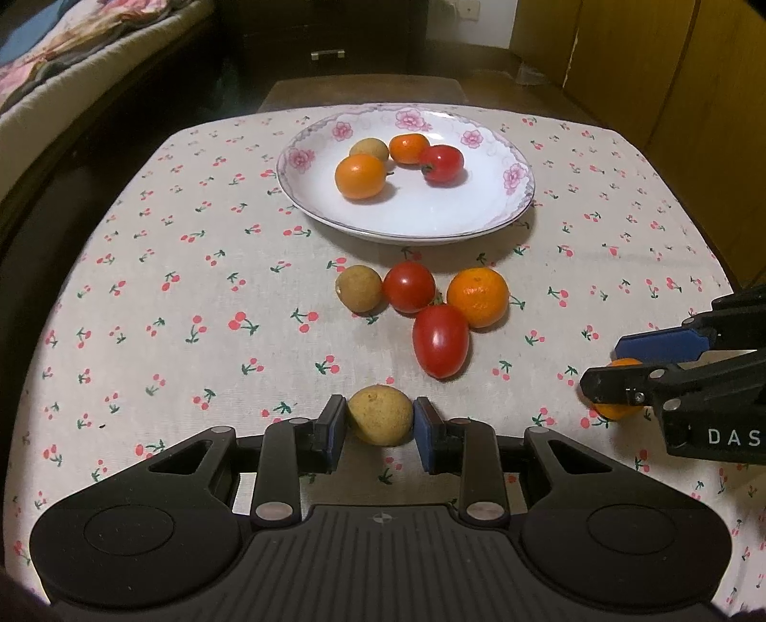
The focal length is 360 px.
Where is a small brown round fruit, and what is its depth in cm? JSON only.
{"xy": [376, 148], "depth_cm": 25.6}
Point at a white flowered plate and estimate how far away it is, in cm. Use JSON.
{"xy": [413, 210], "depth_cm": 24.8}
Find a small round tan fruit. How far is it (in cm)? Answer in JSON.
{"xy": [357, 286], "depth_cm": 19.2}
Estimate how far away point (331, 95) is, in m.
0.41
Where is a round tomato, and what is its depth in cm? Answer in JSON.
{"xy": [440, 331], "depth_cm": 17.3}
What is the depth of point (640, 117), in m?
0.61
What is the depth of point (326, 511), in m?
0.06
